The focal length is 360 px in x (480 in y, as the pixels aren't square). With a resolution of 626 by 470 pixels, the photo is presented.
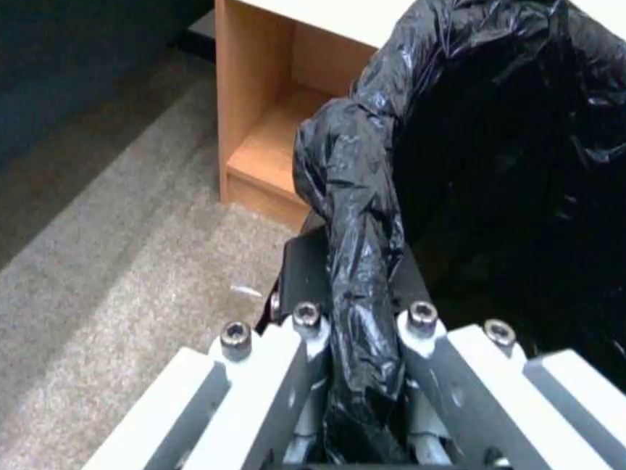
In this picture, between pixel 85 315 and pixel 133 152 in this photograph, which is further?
pixel 133 152

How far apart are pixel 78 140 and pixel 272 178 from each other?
1.385 ft

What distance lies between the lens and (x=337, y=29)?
43.5 centimetres

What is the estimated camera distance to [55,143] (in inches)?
27.16

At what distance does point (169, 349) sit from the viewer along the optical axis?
1.589ft

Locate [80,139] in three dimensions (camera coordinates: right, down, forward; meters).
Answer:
(-0.474, -0.146, 0.708)

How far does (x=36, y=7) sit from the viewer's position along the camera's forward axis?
1.154ft

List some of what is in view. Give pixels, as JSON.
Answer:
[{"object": "black bag", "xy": [356, 212]}]

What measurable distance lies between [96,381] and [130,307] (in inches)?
3.59

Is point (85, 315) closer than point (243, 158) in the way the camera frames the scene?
Yes

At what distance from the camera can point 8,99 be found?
35.0cm

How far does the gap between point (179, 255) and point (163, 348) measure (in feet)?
0.436

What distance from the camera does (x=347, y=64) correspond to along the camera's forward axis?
2.581ft

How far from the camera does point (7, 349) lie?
0.452m

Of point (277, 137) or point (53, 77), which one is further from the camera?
point (277, 137)

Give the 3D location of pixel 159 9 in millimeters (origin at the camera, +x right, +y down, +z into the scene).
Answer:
(-235, -259, 532)

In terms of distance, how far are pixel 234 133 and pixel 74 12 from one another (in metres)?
0.265

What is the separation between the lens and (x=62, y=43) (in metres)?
0.390
